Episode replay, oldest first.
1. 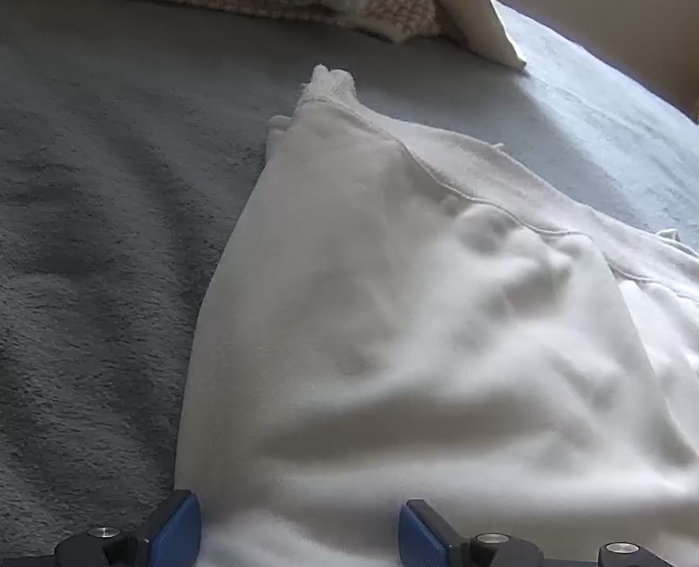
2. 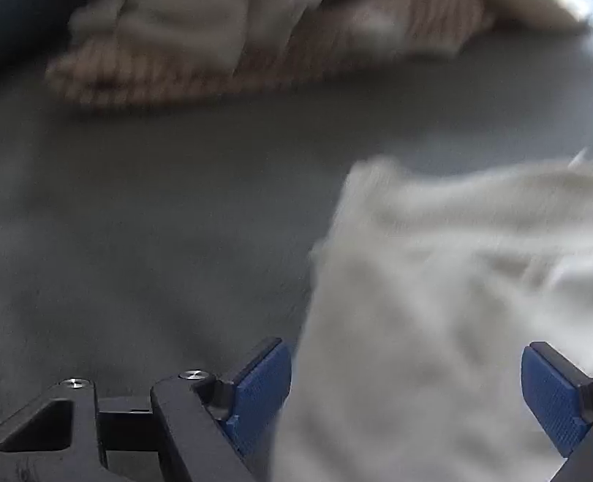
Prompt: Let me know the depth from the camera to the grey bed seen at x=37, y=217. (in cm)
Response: 28.6

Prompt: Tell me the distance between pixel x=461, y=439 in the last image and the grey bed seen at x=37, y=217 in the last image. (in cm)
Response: 24.7

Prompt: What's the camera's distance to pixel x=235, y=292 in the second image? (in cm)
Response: 23.3

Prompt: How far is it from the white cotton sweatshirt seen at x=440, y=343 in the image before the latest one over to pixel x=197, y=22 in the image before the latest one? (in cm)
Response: 28.9

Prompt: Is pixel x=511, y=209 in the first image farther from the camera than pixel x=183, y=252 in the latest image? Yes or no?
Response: Yes

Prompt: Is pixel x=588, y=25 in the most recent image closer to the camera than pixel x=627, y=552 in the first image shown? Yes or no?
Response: No

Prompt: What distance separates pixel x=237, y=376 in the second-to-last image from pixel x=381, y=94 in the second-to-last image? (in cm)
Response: 27.2

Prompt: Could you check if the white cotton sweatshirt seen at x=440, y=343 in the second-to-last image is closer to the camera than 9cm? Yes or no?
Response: No

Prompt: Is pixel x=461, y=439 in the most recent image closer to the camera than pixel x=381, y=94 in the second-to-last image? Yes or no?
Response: Yes

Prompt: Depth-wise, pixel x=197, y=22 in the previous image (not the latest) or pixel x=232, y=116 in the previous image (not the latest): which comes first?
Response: pixel x=232, y=116 in the previous image (not the latest)

